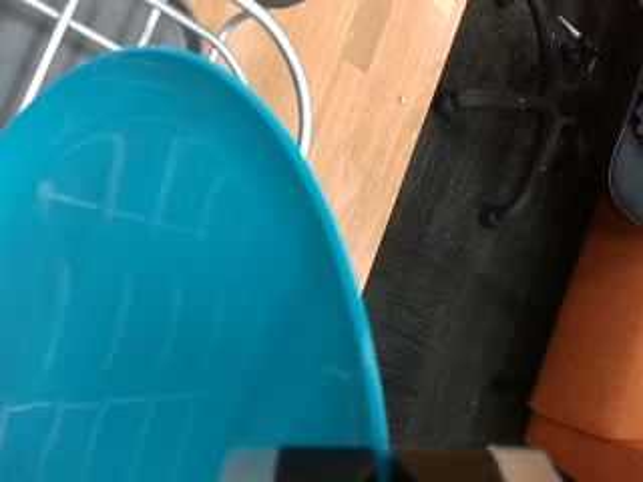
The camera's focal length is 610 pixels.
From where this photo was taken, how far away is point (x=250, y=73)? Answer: Around 352 mm.
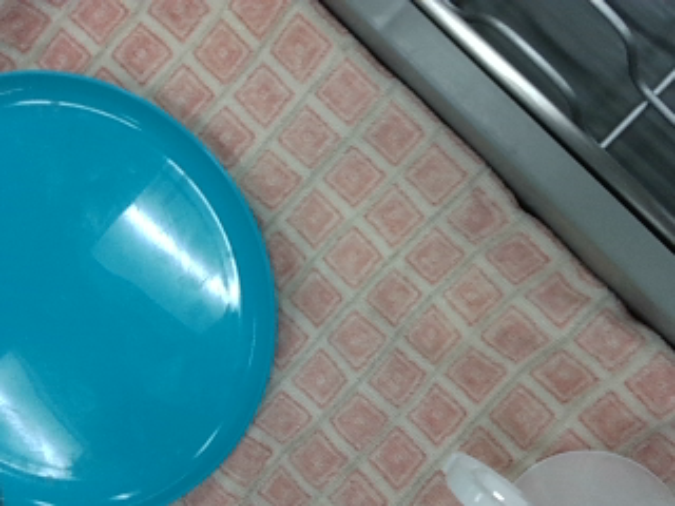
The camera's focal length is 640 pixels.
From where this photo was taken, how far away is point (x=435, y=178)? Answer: Around 234 mm.
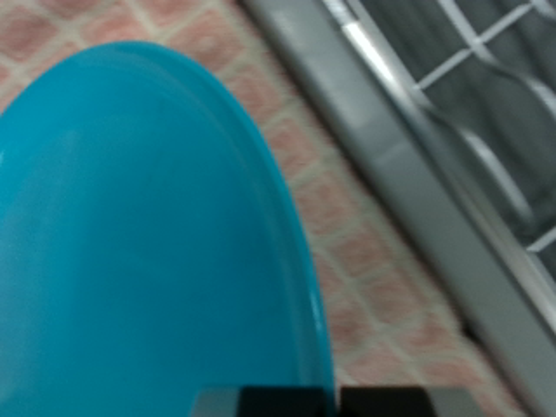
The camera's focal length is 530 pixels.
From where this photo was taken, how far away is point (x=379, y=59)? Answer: Around 162 mm.
